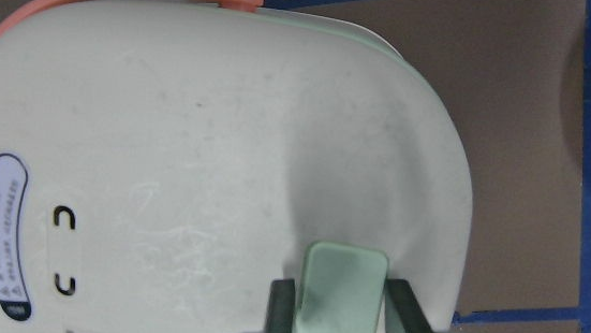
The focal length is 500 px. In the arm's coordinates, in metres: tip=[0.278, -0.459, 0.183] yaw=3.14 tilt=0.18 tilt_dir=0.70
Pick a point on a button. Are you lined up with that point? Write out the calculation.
Button: at (339, 289)
Where the gripper would land: (340, 312)
Offset right in the image ~ 0.000 m
Offset up in the image ~ 0.008 m
Image right, in the arm's axes = (cos(yaw), sin(yaw)) = (cos(3.14), sin(3.14)) = (-1.000, 0.002)
Image up, in the arm's axes = (-sin(yaw), cos(yaw)) = (-0.002, -1.000)
Move = offset right * image right + offset up * image up = 0.000 * (-1.000, 0.002) + 0.008 * (-0.002, -1.000) = (0.000, -0.008) m
Goal = tip + move = (0.278, -0.459) + (0.000, -0.008) = (0.278, -0.467) m
Distance to move = sqrt(0.000**2 + (-0.008)**2) = 0.008 m
Lined up (within 0.02 m)? 0.008 < 0.02, so yes
